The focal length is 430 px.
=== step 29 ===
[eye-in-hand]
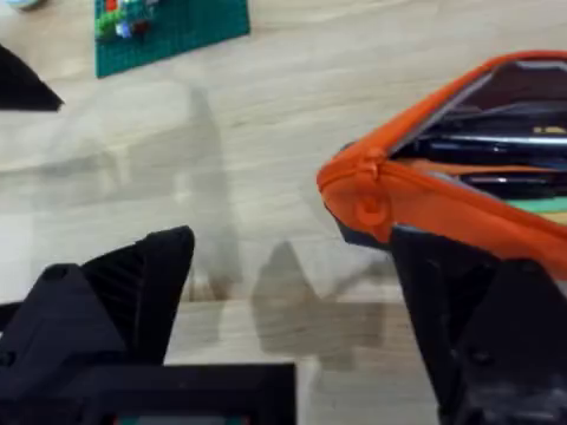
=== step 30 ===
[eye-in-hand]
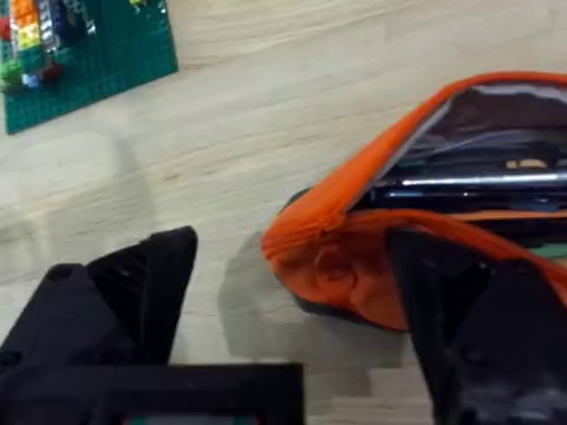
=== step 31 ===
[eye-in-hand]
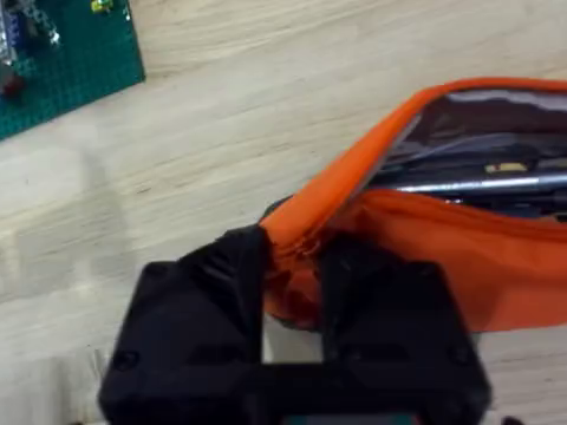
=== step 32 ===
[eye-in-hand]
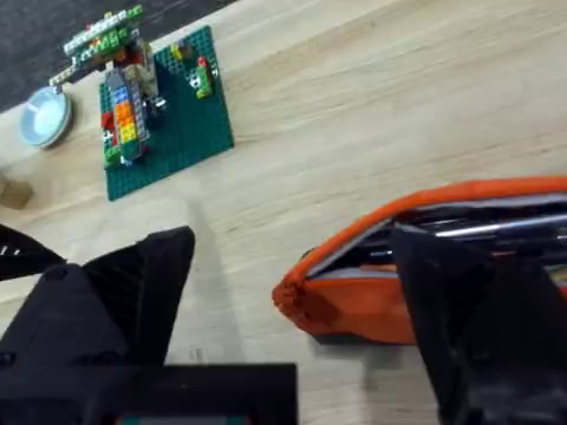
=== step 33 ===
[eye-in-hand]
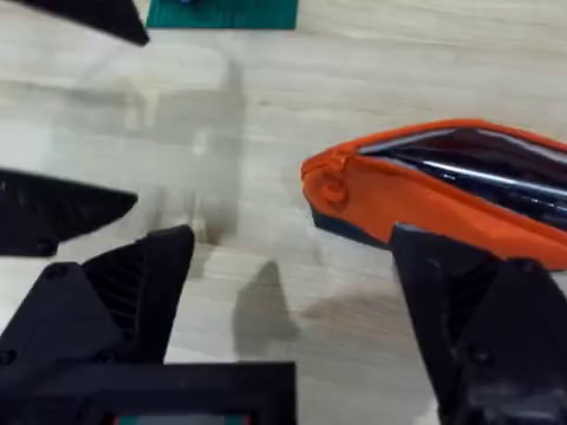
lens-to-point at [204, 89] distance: 43 centimetres
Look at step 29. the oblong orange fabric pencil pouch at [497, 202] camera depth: 21 centimetres
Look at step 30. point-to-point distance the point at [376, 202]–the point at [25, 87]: 32 centimetres
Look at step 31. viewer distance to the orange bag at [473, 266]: 22 centimetres
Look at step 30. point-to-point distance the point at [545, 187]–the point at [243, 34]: 23 centimetres
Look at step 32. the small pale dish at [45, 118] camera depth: 55 centimetres
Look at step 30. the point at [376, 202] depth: 24 centimetres
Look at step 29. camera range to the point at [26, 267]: 41 centimetres
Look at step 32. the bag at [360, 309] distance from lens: 27 centimetres
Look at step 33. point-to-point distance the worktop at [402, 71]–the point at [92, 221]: 31 centimetres
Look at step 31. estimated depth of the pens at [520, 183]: 21 centimetres
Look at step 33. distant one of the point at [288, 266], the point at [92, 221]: The point at [288, 266]
